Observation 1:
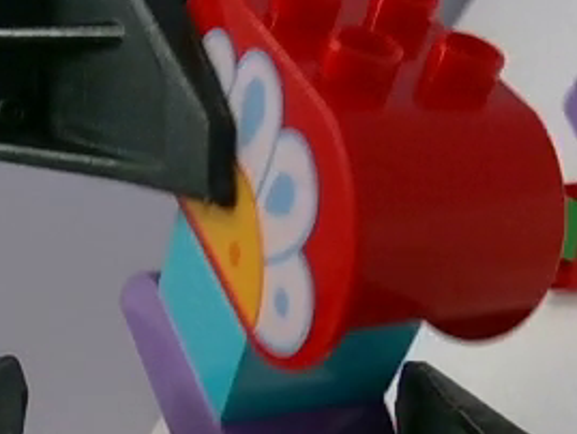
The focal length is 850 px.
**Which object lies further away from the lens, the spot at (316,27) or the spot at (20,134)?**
the spot at (20,134)

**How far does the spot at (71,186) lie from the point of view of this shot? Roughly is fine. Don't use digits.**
seventy-one centimetres

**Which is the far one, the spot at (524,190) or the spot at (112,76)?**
the spot at (112,76)

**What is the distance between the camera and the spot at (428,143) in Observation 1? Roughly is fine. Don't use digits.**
ten centimetres

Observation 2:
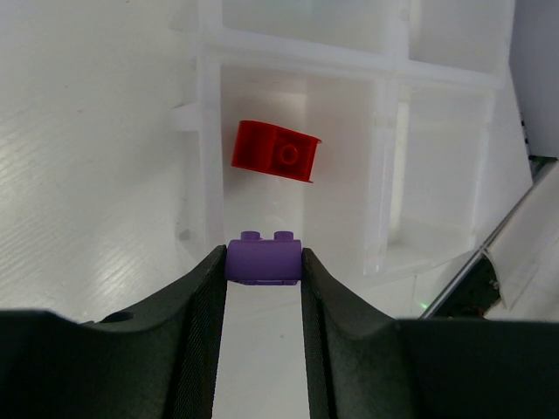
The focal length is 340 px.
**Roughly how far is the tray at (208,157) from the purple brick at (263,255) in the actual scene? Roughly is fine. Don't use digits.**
six centimetres

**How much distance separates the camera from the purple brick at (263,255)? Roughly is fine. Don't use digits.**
fourteen centimetres

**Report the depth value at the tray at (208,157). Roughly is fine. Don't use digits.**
seventeen centimetres

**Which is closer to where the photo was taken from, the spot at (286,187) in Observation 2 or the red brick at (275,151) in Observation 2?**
the red brick at (275,151) in Observation 2

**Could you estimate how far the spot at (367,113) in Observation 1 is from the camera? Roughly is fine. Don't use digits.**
ten centimetres

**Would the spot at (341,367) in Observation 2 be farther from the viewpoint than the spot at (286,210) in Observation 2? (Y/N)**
N

